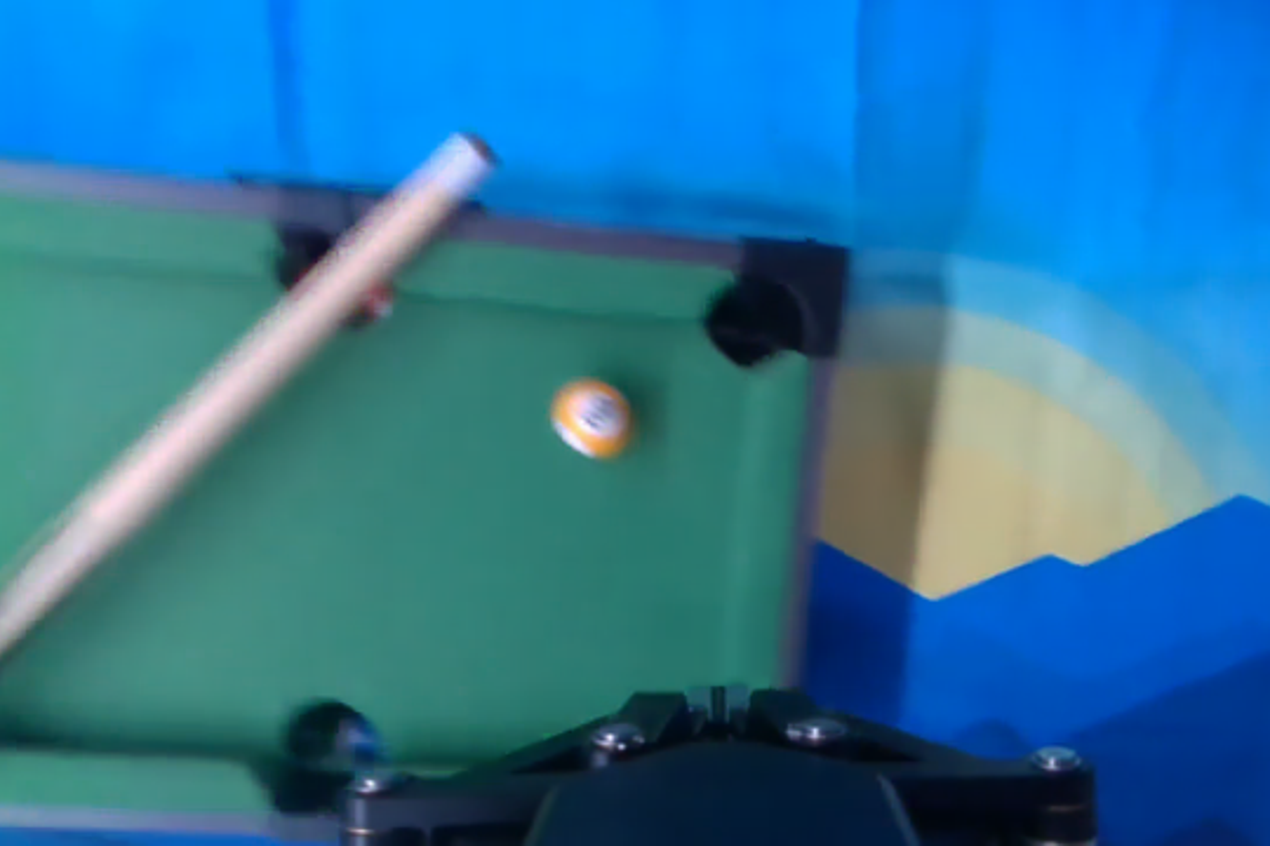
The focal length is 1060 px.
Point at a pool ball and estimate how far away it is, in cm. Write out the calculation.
Location: (593, 414)
Edges: (591, 379), (591, 457)
Size in pixels = 457 - 379 = 78 px
Physical size ≈ 2.7 cm
Depth = focal length × physical size / size in pixels = 1060 × 2.7 / 78 = 36.7 cm
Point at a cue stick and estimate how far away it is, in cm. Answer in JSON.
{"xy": [149, 473], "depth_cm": 34.5}
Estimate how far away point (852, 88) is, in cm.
42.1
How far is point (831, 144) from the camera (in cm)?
42.5
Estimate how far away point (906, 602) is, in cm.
47.1
